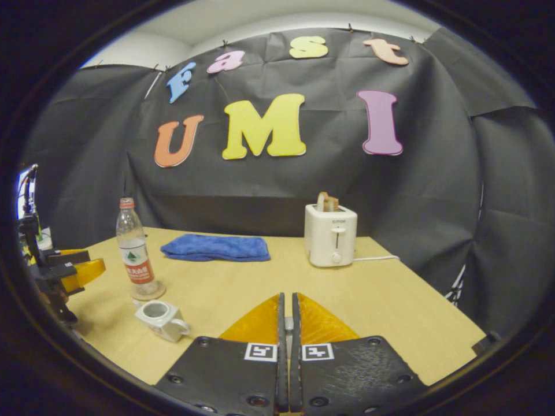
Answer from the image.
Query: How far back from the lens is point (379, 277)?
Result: ~0.379 m
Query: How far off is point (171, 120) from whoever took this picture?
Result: ~0.837 m
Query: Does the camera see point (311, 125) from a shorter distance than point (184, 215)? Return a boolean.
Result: true
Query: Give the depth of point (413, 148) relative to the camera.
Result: ~0.515 m
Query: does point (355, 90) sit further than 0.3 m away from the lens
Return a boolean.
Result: true
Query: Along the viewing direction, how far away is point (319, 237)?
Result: ~0.468 m
